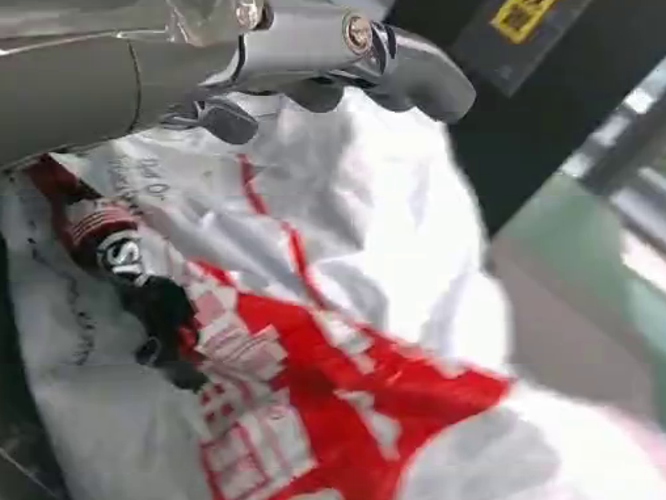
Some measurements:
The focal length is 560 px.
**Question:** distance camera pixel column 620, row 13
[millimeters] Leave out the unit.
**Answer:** 289

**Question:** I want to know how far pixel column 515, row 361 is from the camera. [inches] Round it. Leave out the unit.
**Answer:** 11

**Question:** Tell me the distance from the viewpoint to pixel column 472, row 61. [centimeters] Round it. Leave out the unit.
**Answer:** 32

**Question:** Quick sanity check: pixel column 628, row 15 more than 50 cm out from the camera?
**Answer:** No.

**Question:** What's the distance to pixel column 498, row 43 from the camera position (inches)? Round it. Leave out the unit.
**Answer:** 12

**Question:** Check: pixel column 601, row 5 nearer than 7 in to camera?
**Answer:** No.

